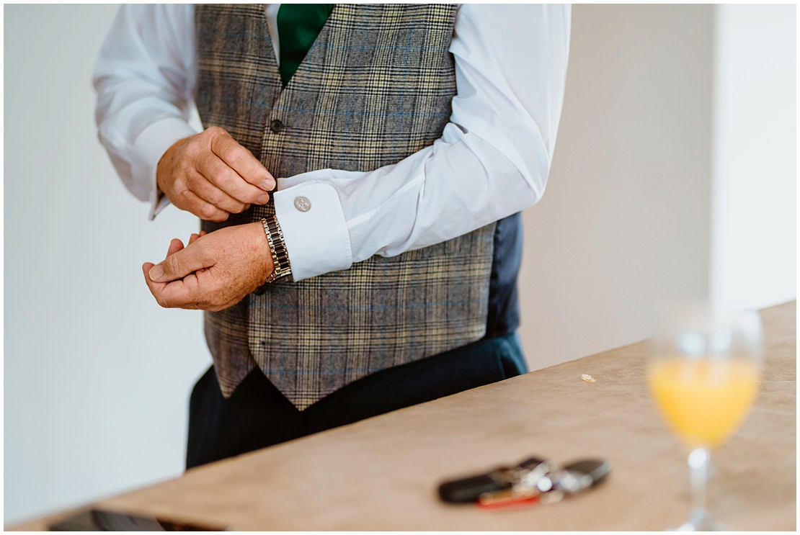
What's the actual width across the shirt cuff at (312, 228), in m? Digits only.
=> 0.06
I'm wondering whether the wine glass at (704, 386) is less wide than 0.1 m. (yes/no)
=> Yes
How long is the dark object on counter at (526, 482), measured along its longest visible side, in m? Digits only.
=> 0.12
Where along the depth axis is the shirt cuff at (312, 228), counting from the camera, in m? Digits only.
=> 1.21
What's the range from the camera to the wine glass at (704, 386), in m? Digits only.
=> 0.82
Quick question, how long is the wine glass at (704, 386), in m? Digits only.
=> 0.15
